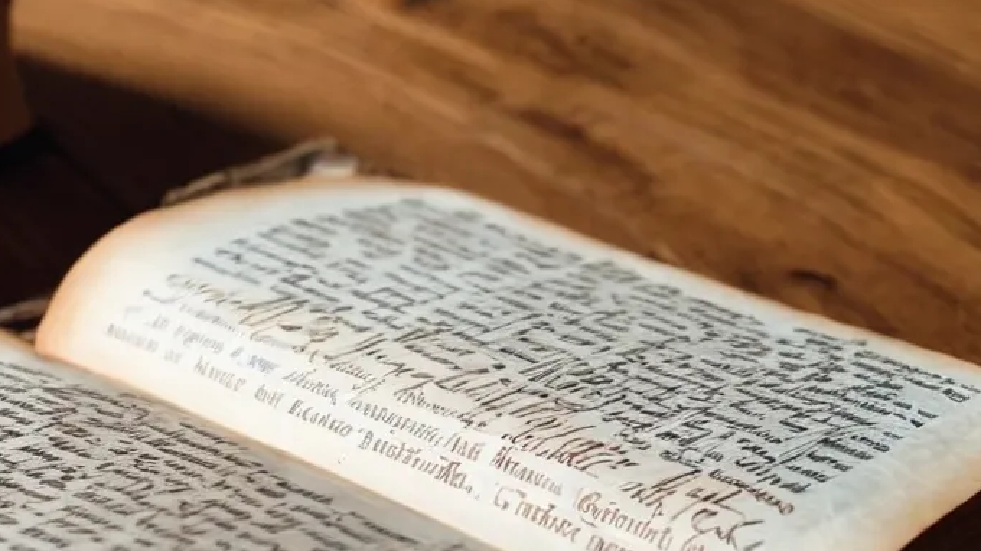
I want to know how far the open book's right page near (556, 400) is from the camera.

552 millimeters.

